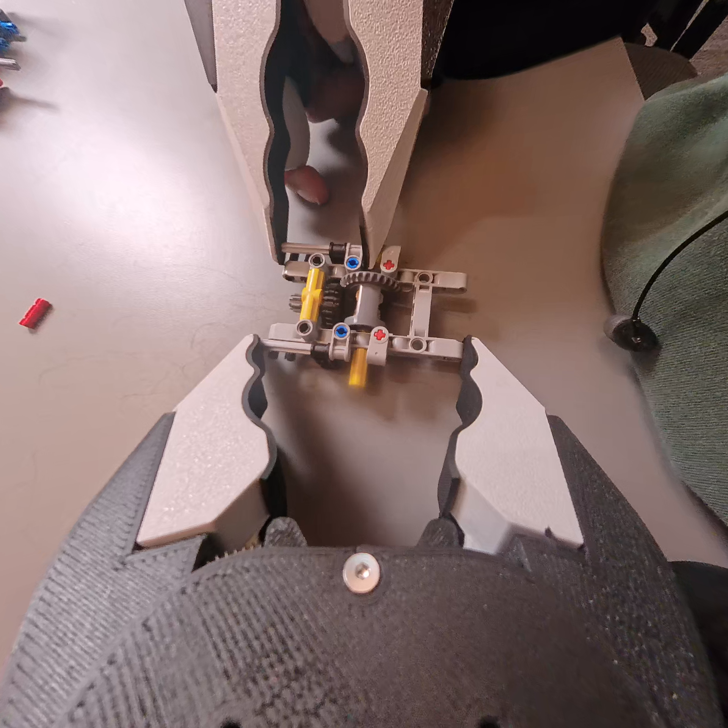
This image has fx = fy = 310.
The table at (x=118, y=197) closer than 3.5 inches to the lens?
no
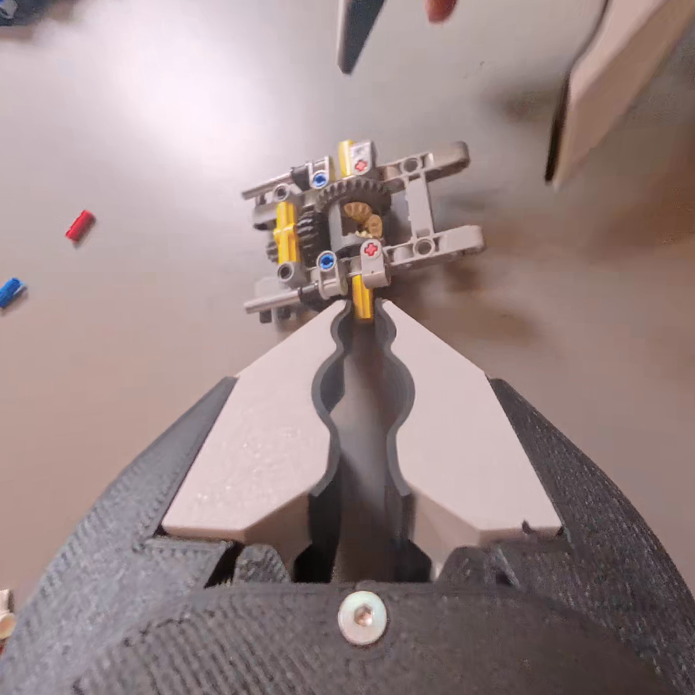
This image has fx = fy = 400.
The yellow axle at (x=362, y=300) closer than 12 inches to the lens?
yes
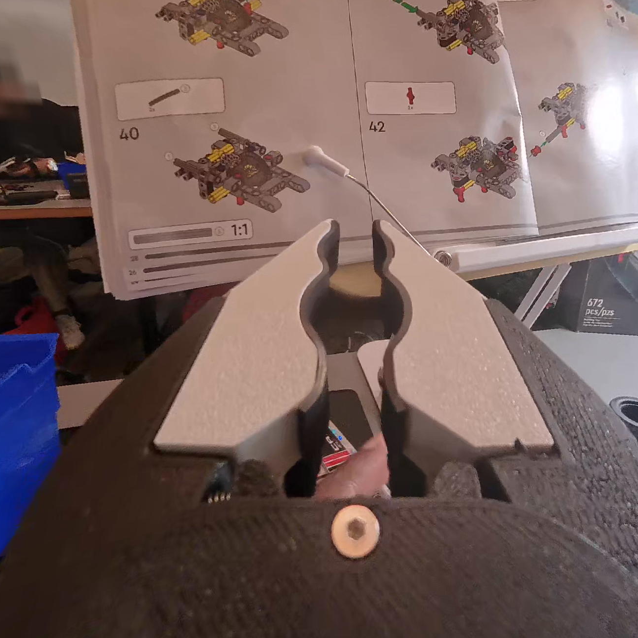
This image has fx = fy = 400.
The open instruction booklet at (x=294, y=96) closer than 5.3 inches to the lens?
no
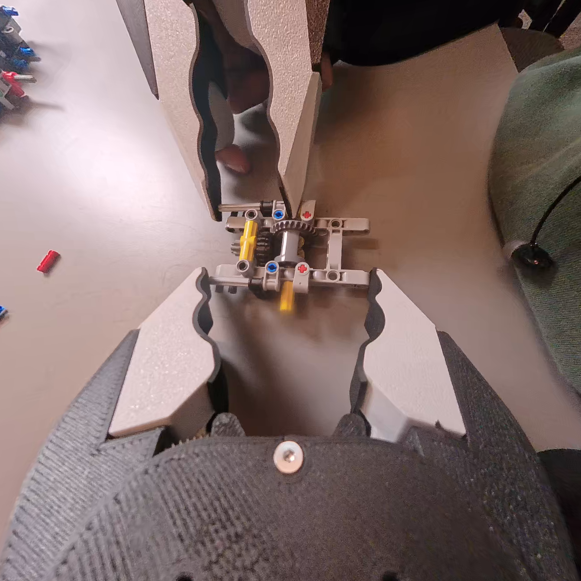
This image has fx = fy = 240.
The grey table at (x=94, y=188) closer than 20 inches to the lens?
yes
